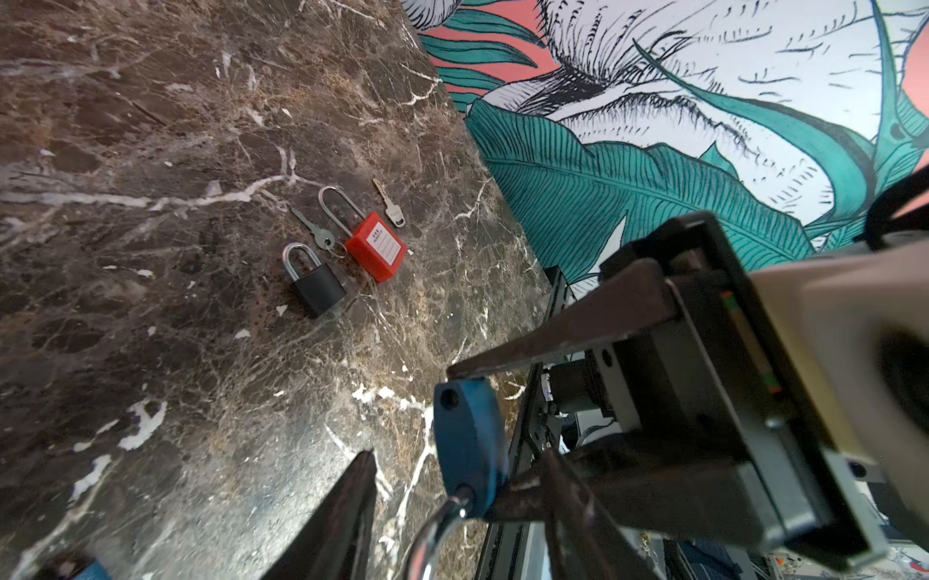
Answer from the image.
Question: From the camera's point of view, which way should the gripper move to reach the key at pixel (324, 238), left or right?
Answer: Left

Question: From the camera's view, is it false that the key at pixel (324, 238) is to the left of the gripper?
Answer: No

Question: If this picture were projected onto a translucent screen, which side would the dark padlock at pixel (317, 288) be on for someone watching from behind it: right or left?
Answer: Right

